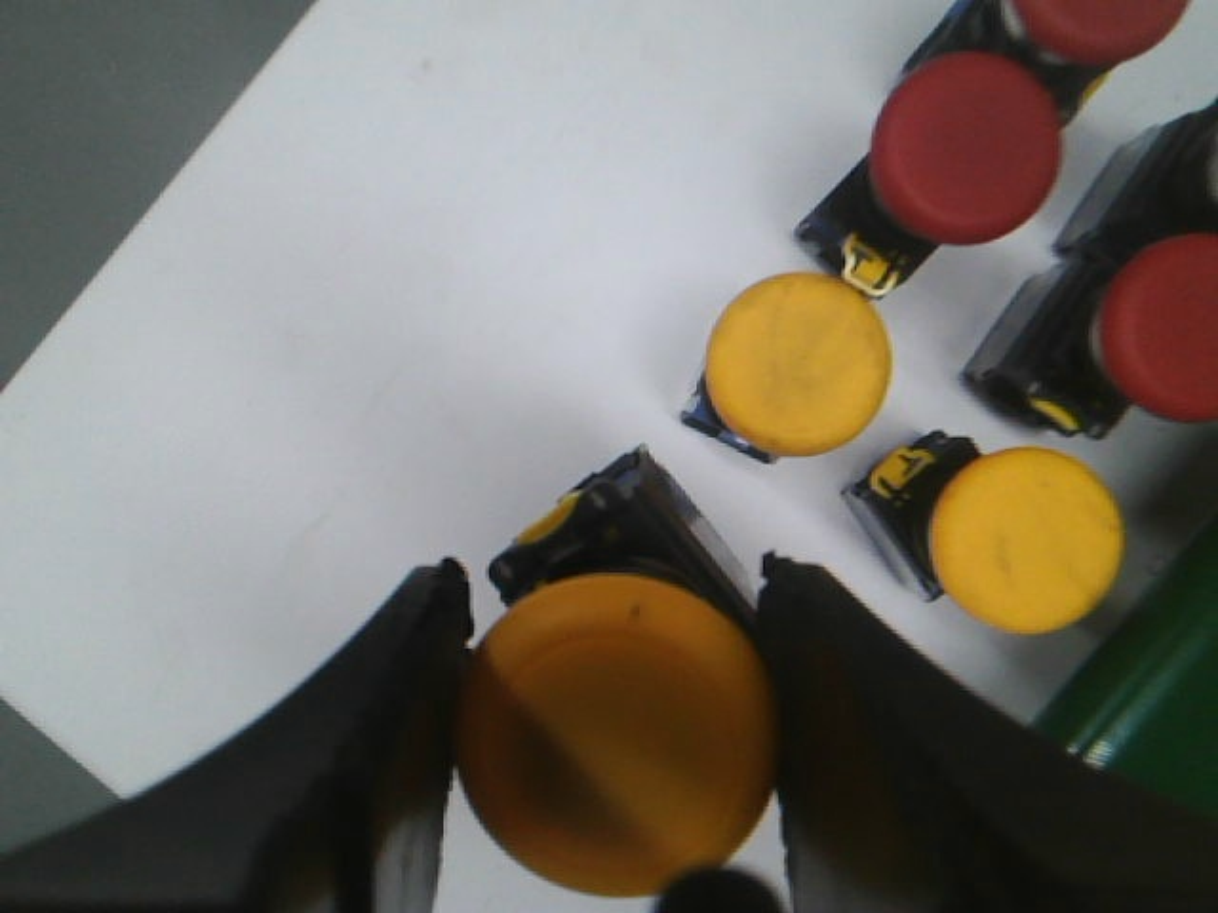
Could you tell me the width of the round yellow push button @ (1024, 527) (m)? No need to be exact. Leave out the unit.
0.04

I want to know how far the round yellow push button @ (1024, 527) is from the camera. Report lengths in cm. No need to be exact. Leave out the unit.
19

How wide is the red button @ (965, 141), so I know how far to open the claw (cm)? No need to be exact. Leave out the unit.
4

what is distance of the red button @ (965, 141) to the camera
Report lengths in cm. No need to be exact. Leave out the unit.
19

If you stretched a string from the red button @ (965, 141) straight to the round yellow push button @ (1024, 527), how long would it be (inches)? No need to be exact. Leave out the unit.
3

